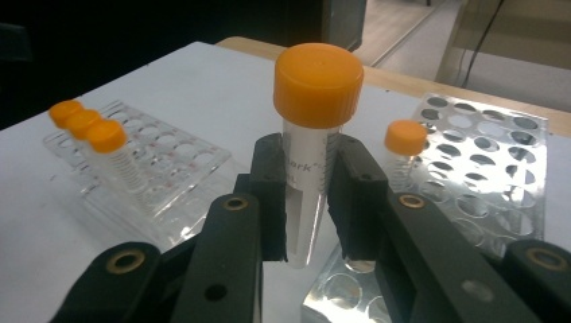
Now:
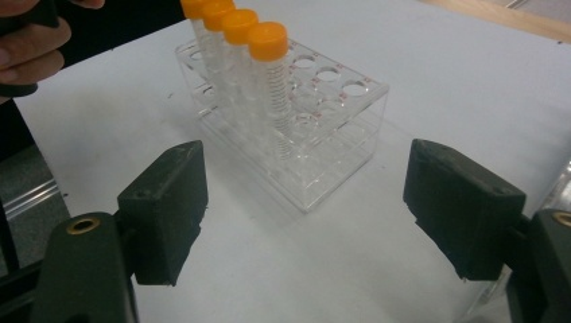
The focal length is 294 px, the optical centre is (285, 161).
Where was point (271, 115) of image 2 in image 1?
[129, 191]
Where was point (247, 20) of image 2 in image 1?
[88, 120]
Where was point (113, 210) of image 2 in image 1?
out of view
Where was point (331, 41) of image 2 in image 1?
[213, 106]
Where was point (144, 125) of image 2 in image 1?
[22, 213]
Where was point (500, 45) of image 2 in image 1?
hidden
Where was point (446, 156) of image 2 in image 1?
on the gripper
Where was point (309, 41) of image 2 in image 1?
[192, 108]
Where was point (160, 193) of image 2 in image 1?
on the gripper
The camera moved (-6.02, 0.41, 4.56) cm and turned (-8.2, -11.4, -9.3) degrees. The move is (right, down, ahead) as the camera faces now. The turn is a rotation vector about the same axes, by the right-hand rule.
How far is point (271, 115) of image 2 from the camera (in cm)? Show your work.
In image 1: (129, 191)
Lens distortion: small
With the camera's turn undone = (129, 191) rotated by (8.2, 11.4, 9.3) degrees = (198, 129)
Disparity in x = 198 − 271 = -73 px
Pixels from centre = 198 − 285 = -87 px
Depth = (focal length × move right − pixels from centre × move ahead) / disparity = (294 × (-6.02) − (-87) × 4.56) / (-73) = (-1769.88 − (-396.72)) / (-73) = -1373.16 / (-73) = 18.8 cm
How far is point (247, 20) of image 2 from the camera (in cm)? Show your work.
In image 1: (88, 120)
Lens distortion: small
With the camera's turn undone = (88, 120) rotated by (8.2, 11.4, 9.3) degrees = (170, 57)
Disparity in x = 170 − 247 = -77 px
Pixels from centre = 170 − 285 = -115 px
Depth = (focal length × move right − pixels from centre × move ahead) / disparity = (294 × (-6.02) − (-115) × 4.56) / (-77) = (-1769.88 − (-524.4)) / (-77) = -1245.48 / (-77) = 16.2 cm
